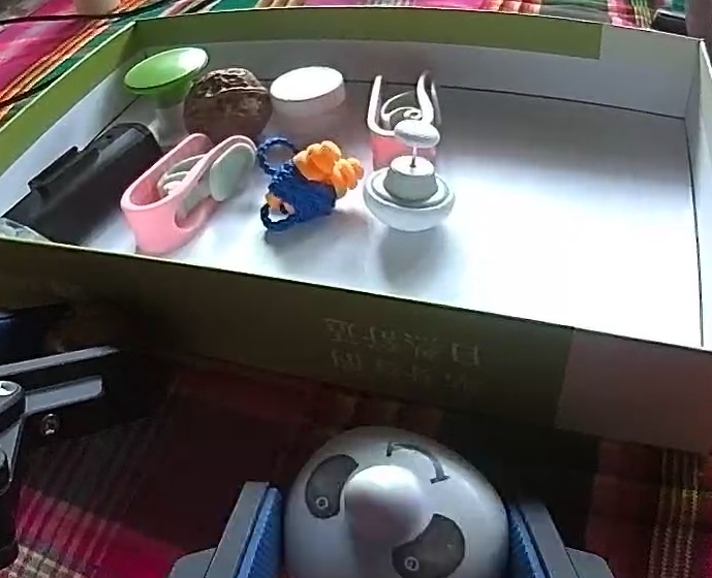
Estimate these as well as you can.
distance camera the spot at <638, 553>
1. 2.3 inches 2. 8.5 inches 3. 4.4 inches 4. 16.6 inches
3
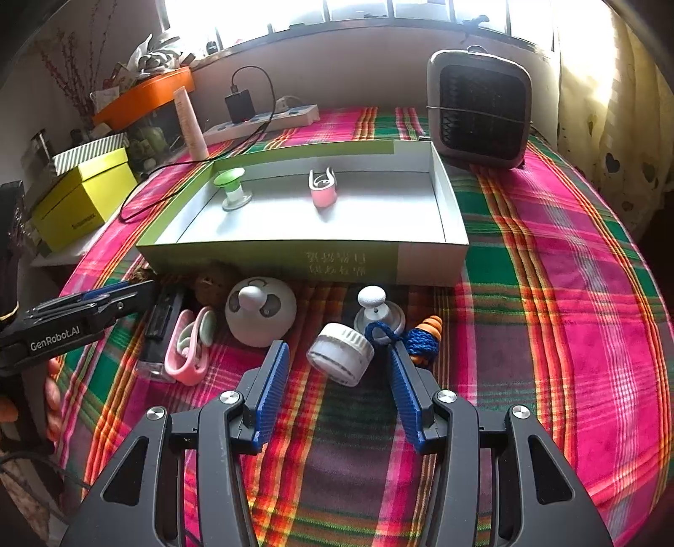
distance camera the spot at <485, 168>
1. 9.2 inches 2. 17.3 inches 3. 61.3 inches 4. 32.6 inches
1
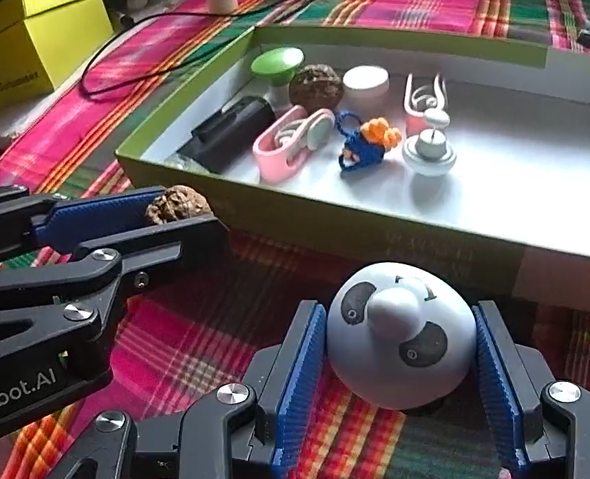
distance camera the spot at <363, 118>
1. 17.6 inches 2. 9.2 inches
2
